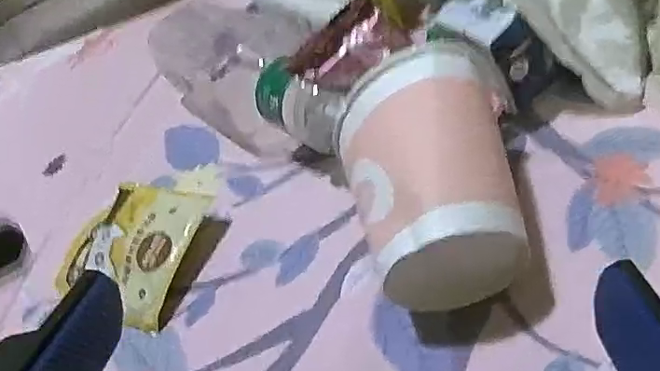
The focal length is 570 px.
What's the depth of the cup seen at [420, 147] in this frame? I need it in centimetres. 19.8 centimetres, roughly.
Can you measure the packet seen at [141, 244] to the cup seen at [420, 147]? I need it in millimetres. ~164 millimetres
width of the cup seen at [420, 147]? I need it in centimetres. Around 5.8 centimetres, I'd say.
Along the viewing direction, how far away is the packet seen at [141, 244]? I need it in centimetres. Its depth is about 27.5 centimetres.
